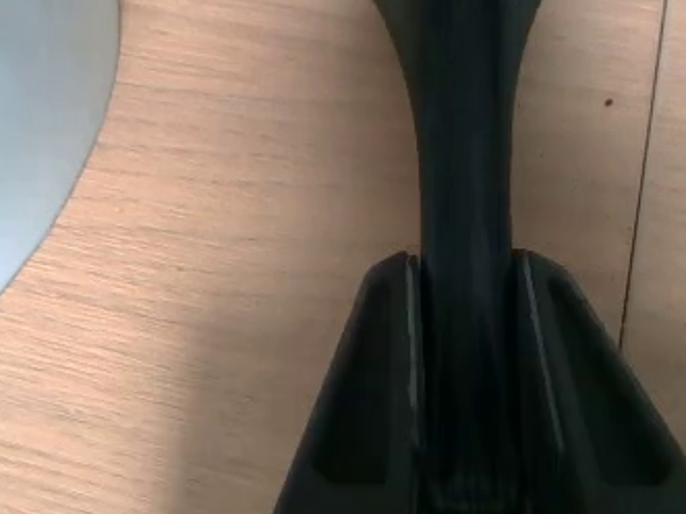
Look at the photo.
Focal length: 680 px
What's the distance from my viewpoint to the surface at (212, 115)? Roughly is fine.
137 mm

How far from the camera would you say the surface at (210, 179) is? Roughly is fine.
133 mm

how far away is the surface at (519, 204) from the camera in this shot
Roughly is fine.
125 mm

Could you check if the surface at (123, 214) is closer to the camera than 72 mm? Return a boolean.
false

